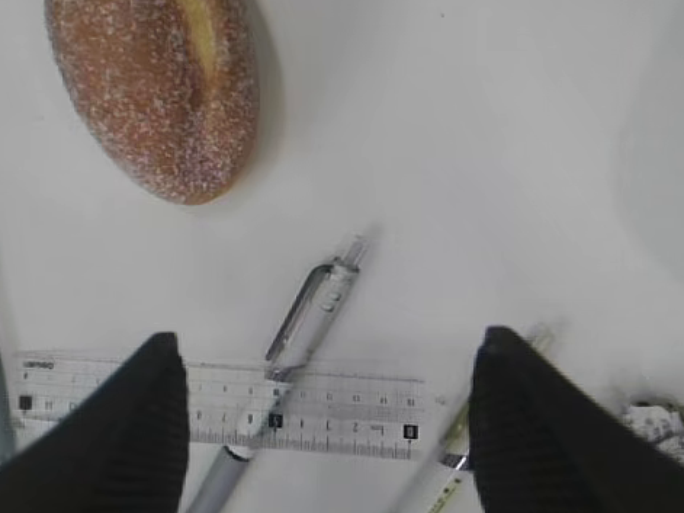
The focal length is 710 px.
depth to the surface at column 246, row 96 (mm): 226
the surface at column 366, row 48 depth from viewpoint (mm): 265
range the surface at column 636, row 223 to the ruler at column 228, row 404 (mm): 169
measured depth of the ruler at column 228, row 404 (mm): 276
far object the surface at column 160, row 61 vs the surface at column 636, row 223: surface at column 636, row 223
